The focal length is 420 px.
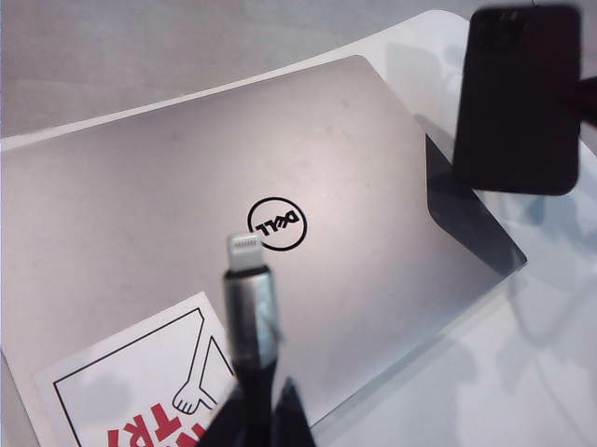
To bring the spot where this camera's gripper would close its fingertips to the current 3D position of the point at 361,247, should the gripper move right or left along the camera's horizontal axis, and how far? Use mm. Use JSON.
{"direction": "right", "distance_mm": 47}

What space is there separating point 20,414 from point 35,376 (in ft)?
0.061

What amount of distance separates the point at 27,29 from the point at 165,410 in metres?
1.320

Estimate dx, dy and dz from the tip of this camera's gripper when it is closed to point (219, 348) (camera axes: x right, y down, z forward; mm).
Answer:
(-39, 31, 140)

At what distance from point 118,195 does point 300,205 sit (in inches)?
4.56

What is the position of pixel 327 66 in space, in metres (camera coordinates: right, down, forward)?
(0.018, -0.136, 0.363)

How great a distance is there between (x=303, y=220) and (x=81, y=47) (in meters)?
1.182

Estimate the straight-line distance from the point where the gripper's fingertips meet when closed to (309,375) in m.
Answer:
0.155

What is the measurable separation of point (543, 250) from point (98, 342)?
341 millimetres

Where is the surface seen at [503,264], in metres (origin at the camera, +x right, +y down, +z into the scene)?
(0.147, 0.029, 0.318)

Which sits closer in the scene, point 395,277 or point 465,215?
point 395,277

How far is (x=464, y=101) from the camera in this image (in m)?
0.317

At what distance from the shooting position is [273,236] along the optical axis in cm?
27.5

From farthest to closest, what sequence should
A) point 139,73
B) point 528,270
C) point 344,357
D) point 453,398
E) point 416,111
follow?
point 139,73, point 416,111, point 528,270, point 453,398, point 344,357

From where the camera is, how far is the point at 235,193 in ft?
0.926

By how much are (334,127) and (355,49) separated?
129mm

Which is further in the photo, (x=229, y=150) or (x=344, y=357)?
(x=229, y=150)

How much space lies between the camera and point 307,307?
0.851 ft

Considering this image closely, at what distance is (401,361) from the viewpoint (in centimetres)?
28.0

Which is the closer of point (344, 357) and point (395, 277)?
point (344, 357)

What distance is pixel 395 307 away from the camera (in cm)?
27.7

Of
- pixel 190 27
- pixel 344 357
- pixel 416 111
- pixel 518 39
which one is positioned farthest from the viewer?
pixel 190 27

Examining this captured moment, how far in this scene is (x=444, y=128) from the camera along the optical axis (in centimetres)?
39.6

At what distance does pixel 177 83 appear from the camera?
120.5 cm

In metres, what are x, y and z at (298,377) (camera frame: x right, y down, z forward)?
(-0.004, 0.087, 0.240)

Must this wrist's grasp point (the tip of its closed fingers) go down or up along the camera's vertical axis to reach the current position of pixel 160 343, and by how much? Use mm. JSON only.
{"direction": "down", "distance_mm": 26}

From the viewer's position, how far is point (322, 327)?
0.842ft
